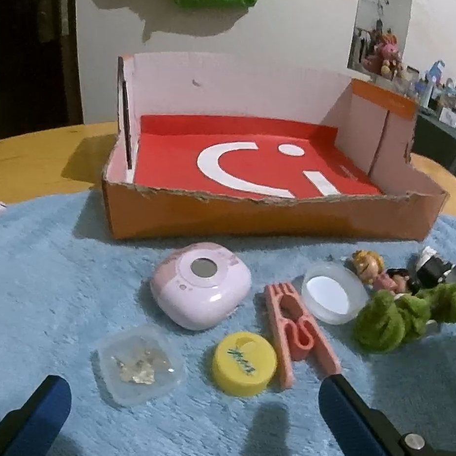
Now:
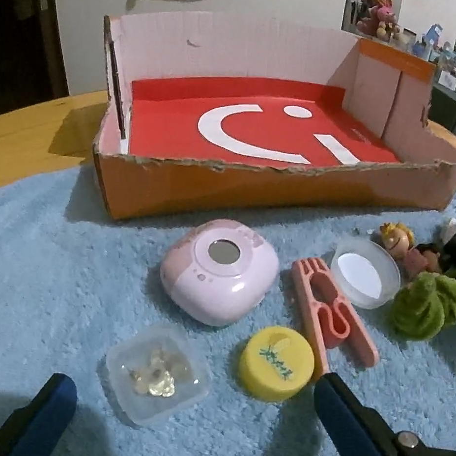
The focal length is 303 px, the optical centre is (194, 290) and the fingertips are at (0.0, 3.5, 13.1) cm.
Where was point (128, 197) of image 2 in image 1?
[128, 221]
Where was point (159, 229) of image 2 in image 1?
[154, 249]
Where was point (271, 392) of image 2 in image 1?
[235, 385]
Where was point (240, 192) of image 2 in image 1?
[225, 220]
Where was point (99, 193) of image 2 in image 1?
[105, 216]
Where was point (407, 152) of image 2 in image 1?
[390, 186]
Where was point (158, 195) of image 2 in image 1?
[155, 220]
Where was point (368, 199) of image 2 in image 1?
[345, 229]
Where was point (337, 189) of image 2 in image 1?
[314, 220]
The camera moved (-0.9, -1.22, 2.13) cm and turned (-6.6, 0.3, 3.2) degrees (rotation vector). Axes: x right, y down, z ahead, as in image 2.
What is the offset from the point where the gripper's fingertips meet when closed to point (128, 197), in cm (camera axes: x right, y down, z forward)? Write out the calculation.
In image 1: (128, 221)
Lens distortion: too large to triangulate
Estimated depth ≈ 14.0 cm
Right of the camera ≈ -3.2 cm
Down from the camera ≈ -4.5 cm
From the fingertips = (right, down, depth) - fingertips = (-3.2, -4.5, 14.0) - (0.0, 3.5, 13.1) = (-3.2, -8.0, 0.9) cm
Would the fingertips close on that exact spot? no
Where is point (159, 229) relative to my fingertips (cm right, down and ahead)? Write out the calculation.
In image 1: (154, 249)
Lens distortion: small
Corrected for the turn = (154, 249) rotated by (6.6, -0.3, -3.2) degrees = (148, 215)
Disparity in y = 215 - 229 = -14 px
Pixels from centre = 215 - 290 = -75 px
Depth = (focal length · move down - pixels from centre · move ahead) / disparity = (303 · (-1.22) - (-75) · 2.13) / (-14) = (-369.66 - (-159.75)) / (-14) = -209.91 / (-14) = 15.0 cm
Right of the camera = (x - centre x) · depth / focal length = (159 - 194) · 15.0 / 303 = -1.7 cm
Down from the camera = (y - centre y) · depth / focal length = (229 - 290) · 15.0 / 303 = -3.0 cm
From the fingertips = (right, down, depth) - fingertips = (-1.7, -3.0, 15.0) - (0.0, 3.5, 13.1) = (-1.7, -6.5, 1.9) cm
Would the fingertips close on that exact spot? no
